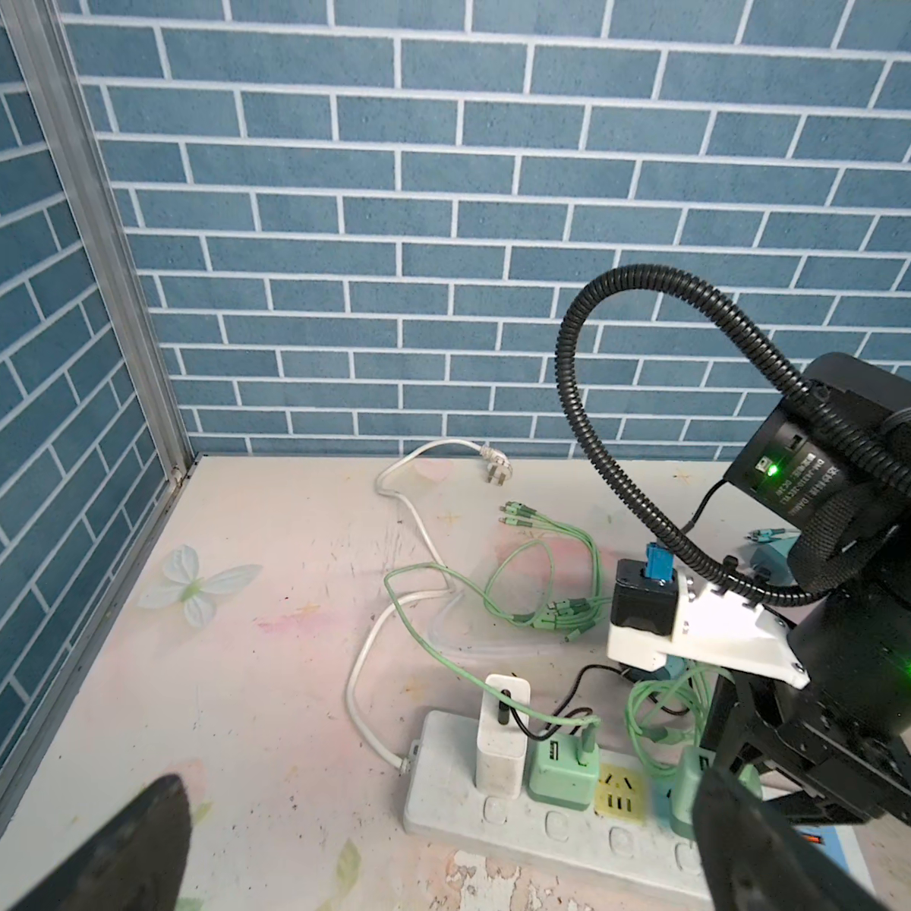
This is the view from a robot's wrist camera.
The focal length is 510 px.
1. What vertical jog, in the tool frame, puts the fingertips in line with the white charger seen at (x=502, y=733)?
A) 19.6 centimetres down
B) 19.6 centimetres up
A)
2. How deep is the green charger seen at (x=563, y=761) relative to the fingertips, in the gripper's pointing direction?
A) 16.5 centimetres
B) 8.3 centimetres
A)
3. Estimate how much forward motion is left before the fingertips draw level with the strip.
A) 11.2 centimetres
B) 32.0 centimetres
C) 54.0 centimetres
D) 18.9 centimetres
D)
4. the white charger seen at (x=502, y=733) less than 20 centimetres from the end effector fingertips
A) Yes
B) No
B)
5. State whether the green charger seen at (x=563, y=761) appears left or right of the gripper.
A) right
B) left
A)
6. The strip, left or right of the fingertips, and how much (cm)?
0.5 centimetres right.
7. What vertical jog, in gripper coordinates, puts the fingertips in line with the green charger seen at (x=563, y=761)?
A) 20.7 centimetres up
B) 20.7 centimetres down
B)
